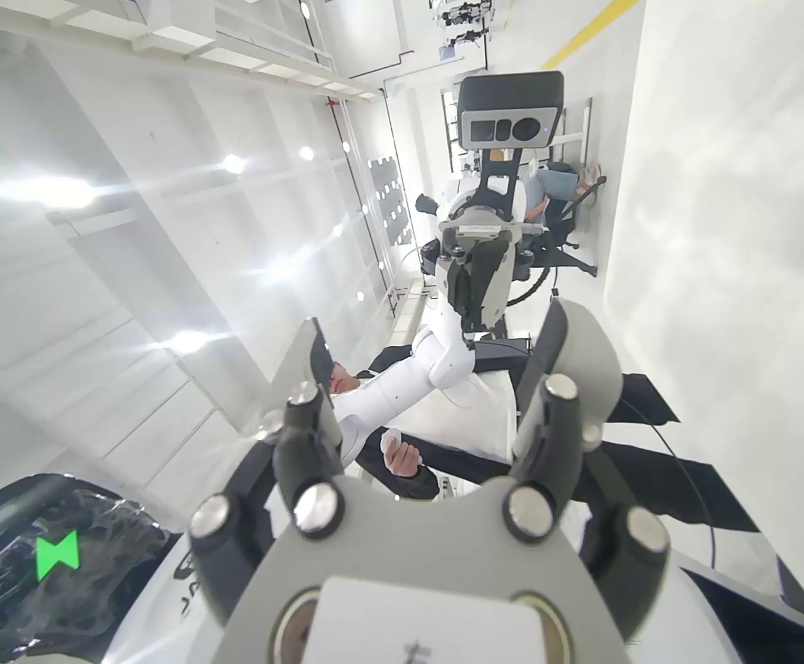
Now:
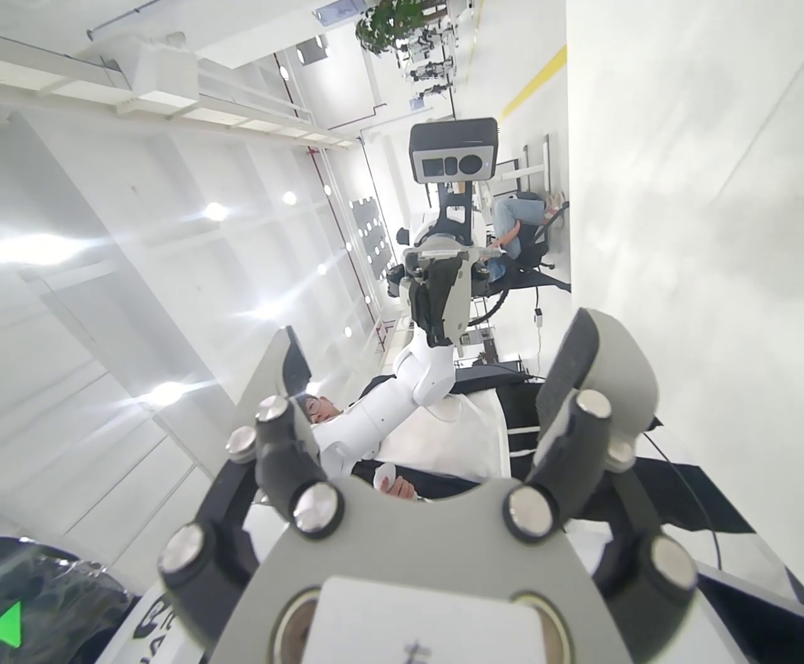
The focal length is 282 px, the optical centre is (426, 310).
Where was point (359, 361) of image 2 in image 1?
[370, 326]
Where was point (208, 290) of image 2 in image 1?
[225, 244]
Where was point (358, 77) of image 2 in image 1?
[385, 17]
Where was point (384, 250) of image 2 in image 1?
[401, 215]
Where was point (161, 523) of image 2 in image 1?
[184, 456]
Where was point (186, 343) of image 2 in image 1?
[205, 295]
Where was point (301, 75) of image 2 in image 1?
[323, 13]
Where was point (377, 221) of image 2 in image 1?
[396, 183]
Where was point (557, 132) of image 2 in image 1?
[603, 96]
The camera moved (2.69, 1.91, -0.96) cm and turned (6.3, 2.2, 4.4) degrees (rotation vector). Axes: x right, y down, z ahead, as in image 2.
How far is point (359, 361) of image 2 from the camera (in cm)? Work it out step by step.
Match in image 1: (370, 326)
Lens distortion: small
Corrected for the turn = (370, 326) rotated by (-6.3, -2.2, -4.4) degrees = (360, 362)
Shift in x = 360 − 359 = 1 px, too small to triangulate
Estimated depth ≈ 658.5 cm
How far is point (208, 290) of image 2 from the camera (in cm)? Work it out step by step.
Match in image 1: (225, 244)
Lens distortion: small
Corrected for the turn = (225, 244) rotated by (-6.3, -2.2, -4.4) degrees = (208, 291)
Shift in y = 291 − 290 = 1 px, too small to triangulate
Estimated depth ≈ 435.5 cm
